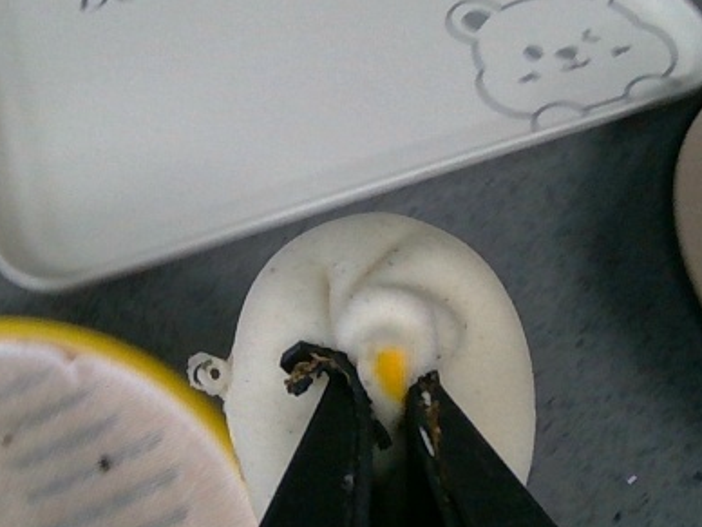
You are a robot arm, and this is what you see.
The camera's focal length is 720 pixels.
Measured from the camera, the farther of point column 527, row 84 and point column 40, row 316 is point column 527, row 84.
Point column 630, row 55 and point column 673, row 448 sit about 0.206m from each other.
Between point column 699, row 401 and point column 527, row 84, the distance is 0.172m.
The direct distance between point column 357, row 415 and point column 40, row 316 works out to 0.241m.
